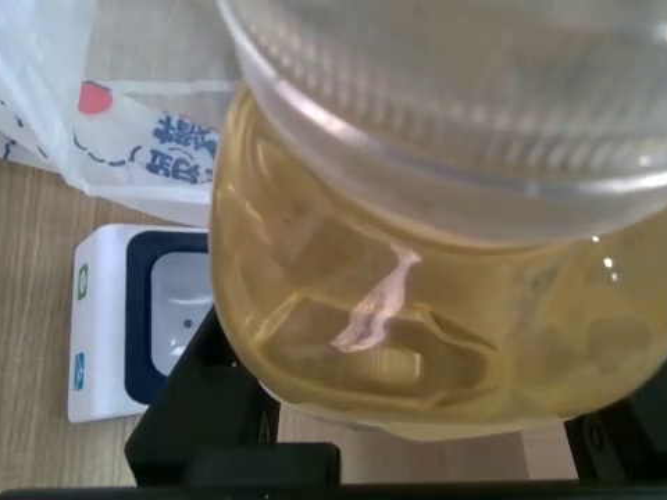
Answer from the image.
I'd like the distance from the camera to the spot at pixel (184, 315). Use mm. 231 millimetres
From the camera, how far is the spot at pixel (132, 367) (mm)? 217 millimetres
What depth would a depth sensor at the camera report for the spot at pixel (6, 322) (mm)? 246 millimetres
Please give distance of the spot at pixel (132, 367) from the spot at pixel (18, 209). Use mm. 121 millimetres
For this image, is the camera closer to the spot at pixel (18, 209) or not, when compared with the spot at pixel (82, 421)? no
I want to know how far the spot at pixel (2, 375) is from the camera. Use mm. 240 millimetres
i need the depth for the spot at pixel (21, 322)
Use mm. 249 millimetres
